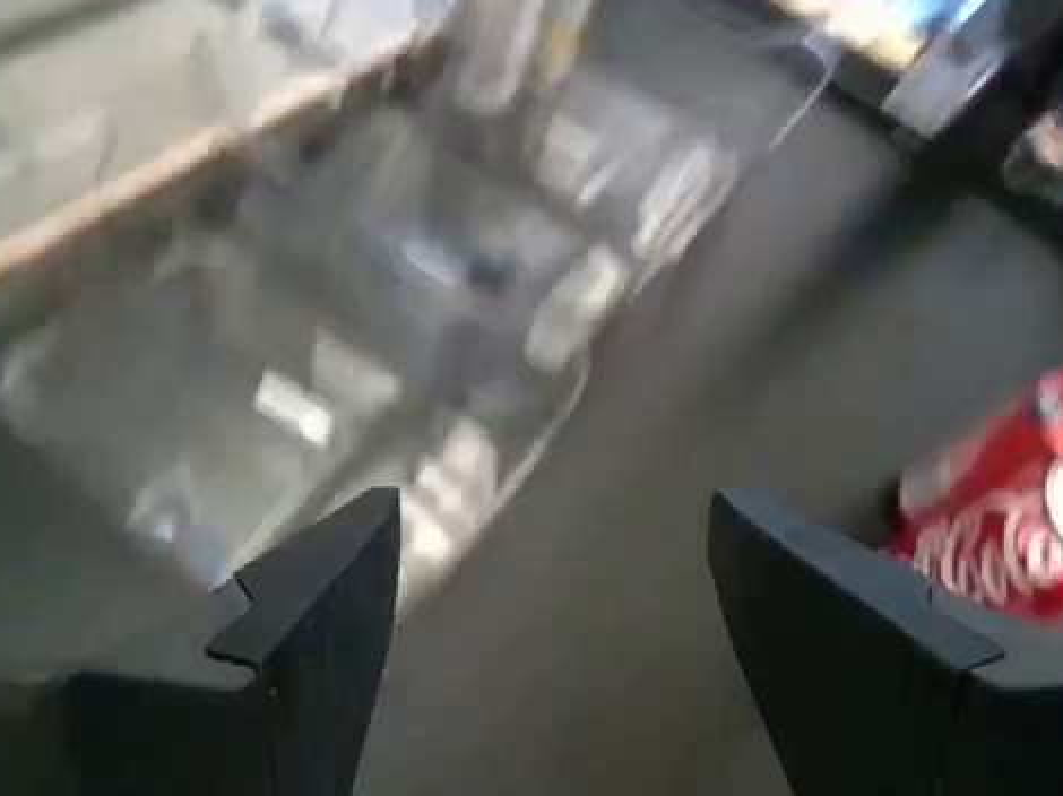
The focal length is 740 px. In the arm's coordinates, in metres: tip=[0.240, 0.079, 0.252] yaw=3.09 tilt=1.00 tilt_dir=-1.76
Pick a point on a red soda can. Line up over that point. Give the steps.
Red soda can: pixel (1055, 548)
Where the gripper would land: (388, 788)
Error right in the picture ~ 0.247 m
Error up in the picture ~ 0.074 m
Picture right, in the arm's axes = (cos(yaw), sin(yaw)) = (cos(3.09), sin(3.09)) = (-0.999, 0.052)
Picture up, in the arm's axes = (-sin(yaw), cos(yaw)) = (-0.052, -0.999)
Move = error right * picture right + error up * picture up = 0.247 * (-0.999, 0.052) + 0.074 * (-0.052, -0.999) = (-0.251, -0.061) m
Target = tip + move = (0.240, 0.079) + (-0.251, -0.061) = (-0.011, 0.018) m
Length of the move = sqrt((-0.251)**2 + (-0.061)**2) = 0.258 m
Lined up to begin with (within 0.02 m)? 0.258 >= 0.02, so no
